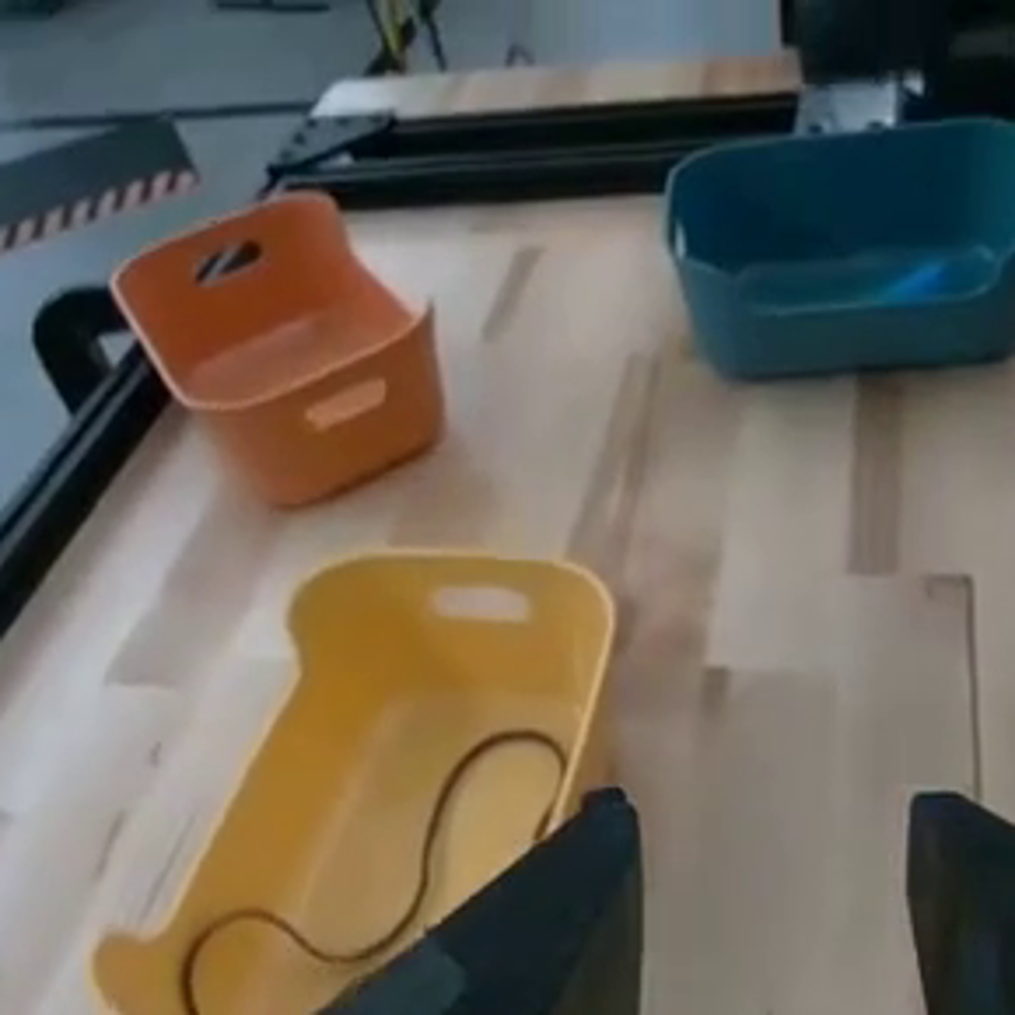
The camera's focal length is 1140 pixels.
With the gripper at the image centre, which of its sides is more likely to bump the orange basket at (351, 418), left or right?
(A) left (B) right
A
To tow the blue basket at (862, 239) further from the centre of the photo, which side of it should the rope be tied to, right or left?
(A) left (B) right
B
